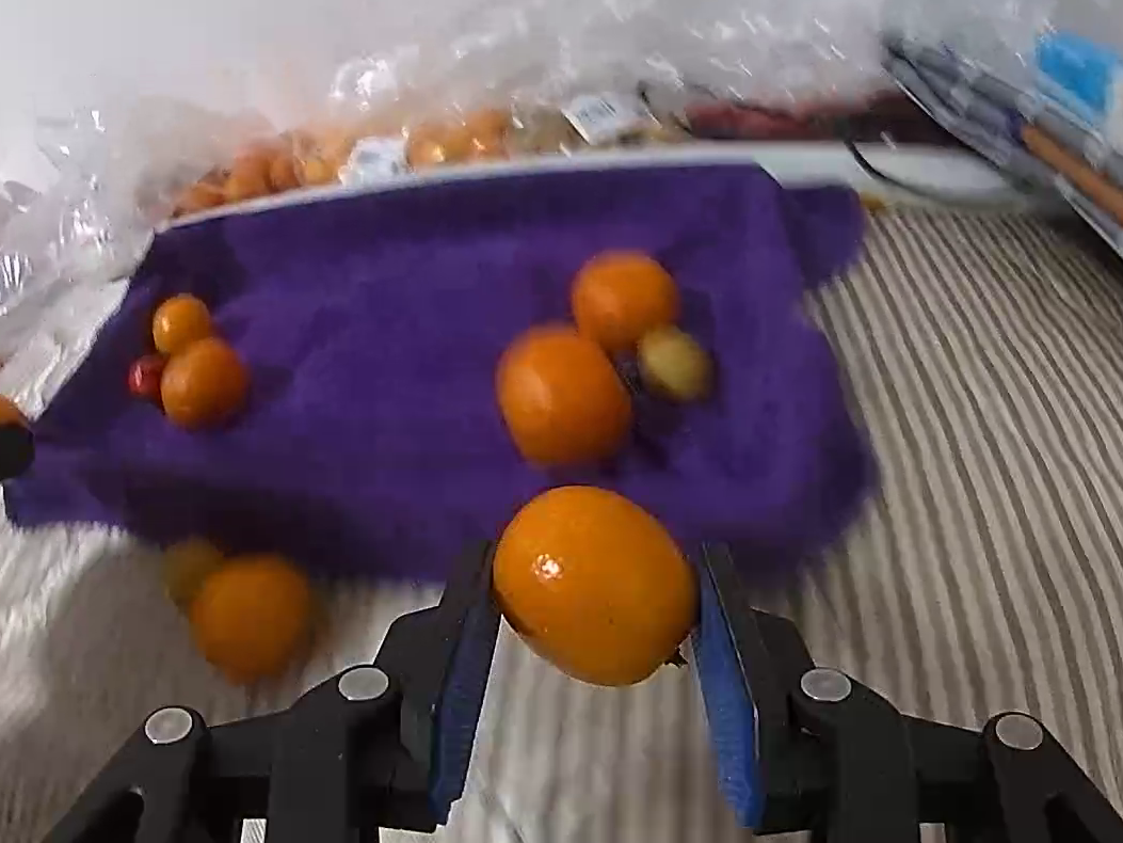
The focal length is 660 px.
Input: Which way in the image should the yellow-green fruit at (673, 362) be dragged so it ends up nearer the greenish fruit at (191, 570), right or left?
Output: left
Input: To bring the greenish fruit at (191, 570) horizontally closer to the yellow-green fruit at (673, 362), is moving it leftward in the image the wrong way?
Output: yes
